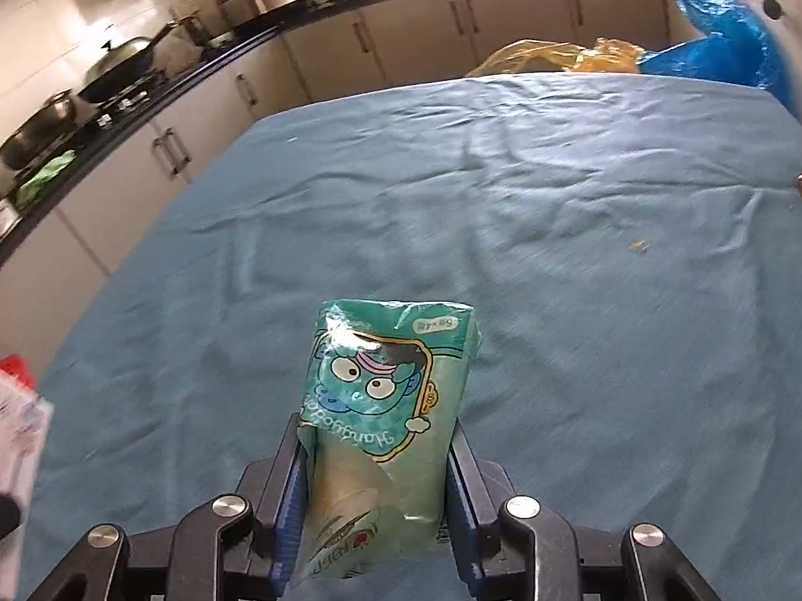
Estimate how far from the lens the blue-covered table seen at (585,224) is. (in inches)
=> 9 in
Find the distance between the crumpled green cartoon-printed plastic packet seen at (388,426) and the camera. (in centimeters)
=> 10 cm
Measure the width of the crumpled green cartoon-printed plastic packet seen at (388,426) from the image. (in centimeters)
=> 4 cm
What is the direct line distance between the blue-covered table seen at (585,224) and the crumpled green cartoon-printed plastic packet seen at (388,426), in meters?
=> 0.20 m
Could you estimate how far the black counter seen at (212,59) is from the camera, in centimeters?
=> 125 cm
